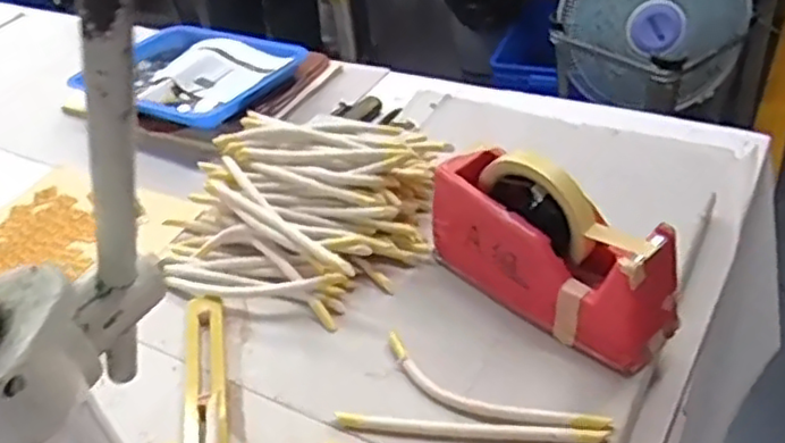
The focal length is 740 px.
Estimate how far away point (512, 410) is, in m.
0.53
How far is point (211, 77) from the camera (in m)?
1.02
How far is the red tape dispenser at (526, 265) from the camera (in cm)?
57.5
